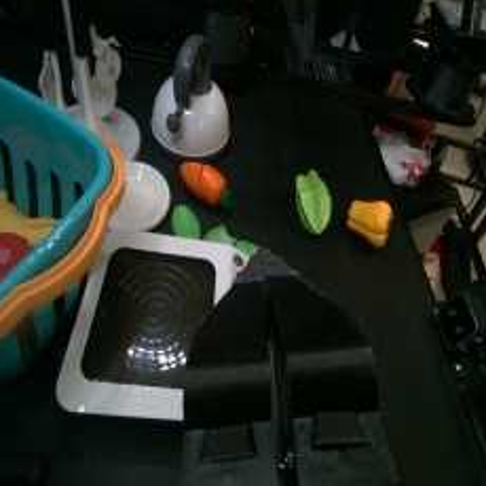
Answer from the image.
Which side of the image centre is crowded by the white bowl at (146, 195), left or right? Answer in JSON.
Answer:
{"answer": "left"}
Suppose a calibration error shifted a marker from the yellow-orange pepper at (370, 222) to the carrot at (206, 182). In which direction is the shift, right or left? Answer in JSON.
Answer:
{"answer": "left"}
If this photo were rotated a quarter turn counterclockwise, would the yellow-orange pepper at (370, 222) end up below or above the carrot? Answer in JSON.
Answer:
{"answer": "above"}
